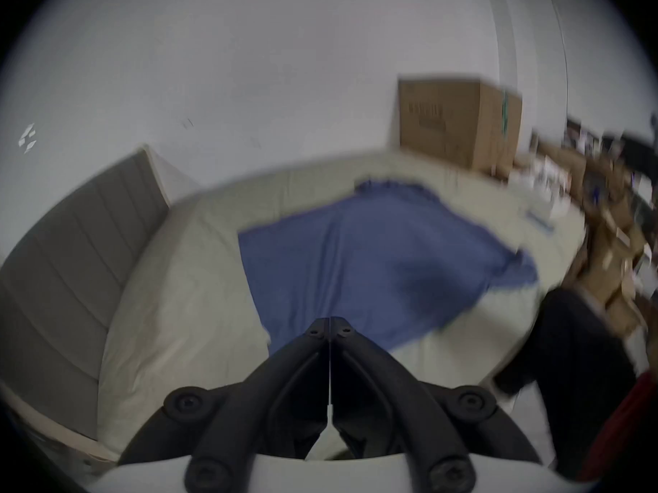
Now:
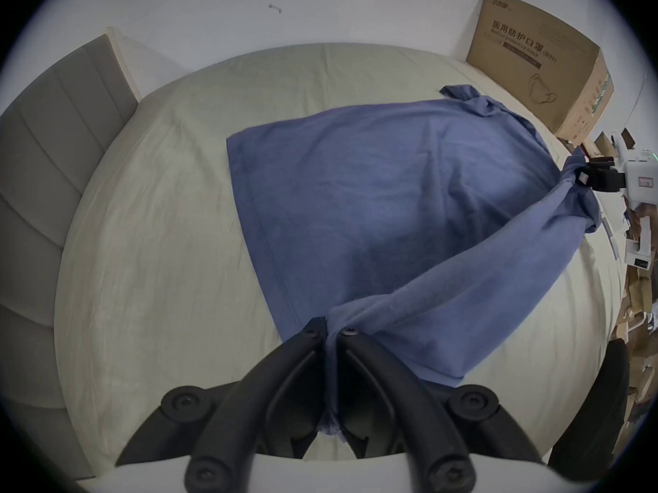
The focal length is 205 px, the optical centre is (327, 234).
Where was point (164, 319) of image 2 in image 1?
[213, 288]
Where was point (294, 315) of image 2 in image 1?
[268, 274]
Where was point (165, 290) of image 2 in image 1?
[214, 278]
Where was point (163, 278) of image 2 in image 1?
[213, 274]
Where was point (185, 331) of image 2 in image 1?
[223, 289]
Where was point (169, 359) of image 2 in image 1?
[213, 302]
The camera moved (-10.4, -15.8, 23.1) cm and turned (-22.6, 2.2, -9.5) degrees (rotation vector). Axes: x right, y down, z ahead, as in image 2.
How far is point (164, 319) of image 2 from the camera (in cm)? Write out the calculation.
In image 1: (213, 288)
Lens distortion: too large to triangulate
Depth: about 14.0 cm
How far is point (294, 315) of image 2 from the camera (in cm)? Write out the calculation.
In image 1: (268, 274)
Lens distortion: small
Without the rotation = (268, 274) rotated by (22.6, -2.2, 9.5) degrees = (260, 181)
Shift in y = 181 - 315 = -134 px
Pixels from centre = 181 - 234 = -53 px
Depth = (focal length * move down - pixels from centre * move ahead) / shift = (205 * (-15.8) - (-53) * 23.1) / (-134) = (-3239 - (-1224.3)) / (-134) = -2014.7 / (-134) = 15.0 cm
